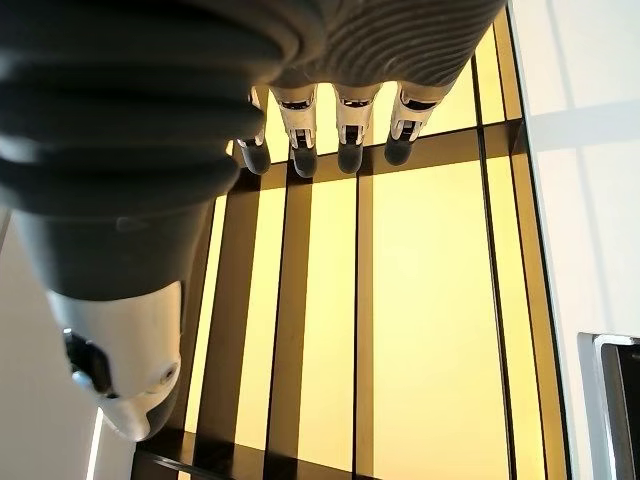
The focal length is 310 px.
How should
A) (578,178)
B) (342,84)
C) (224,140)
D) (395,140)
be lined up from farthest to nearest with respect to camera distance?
(578,178)
(395,140)
(342,84)
(224,140)

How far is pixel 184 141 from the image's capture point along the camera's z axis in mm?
61

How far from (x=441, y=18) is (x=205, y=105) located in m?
0.063

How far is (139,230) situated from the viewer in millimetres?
62

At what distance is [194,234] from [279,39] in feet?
0.142

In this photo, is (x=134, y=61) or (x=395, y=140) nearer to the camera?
(x=134, y=61)

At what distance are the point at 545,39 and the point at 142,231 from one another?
99.1cm

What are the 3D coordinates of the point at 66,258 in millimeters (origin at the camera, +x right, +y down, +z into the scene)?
(-46, 1, 61)

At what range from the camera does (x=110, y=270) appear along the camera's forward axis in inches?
2.51

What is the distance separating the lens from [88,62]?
49 millimetres

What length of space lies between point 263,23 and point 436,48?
0.168ft

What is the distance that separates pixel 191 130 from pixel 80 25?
0.83 inches

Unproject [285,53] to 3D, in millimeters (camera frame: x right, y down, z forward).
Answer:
(-4, -40, 64)

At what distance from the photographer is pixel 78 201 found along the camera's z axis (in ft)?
0.181

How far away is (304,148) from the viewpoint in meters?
0.169

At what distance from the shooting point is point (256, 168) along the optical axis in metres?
0.182

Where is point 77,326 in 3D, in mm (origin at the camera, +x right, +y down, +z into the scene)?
(-50, 16, 70)

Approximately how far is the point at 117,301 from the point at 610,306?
76.5cm

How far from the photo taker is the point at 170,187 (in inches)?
2.44

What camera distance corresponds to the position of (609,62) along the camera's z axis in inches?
24.72

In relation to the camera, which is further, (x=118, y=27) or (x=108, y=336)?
(x=108, y=336)

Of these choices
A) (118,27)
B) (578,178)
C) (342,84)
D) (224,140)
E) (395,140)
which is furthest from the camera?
(578,178)

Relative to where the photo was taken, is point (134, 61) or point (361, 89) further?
point (361, 89)
